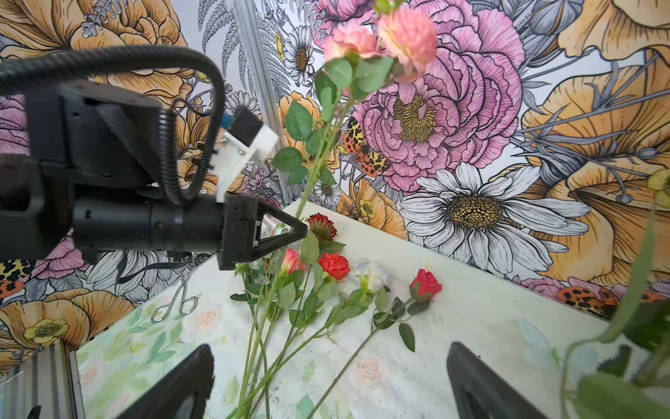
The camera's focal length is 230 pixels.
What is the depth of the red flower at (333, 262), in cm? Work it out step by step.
Physical size ≈ 6.9 cm
Edges: (323, 255), (347, 274)
Size in the image = √((347 − 323)² + (274 − 255)²) = 31 px
Distance = focal length × physical size ÷ size in the image = 230 × 6.9 ÷ 31 = 51.2 cm
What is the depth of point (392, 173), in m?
0.603
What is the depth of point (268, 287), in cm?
56.1
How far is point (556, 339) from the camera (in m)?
0.413
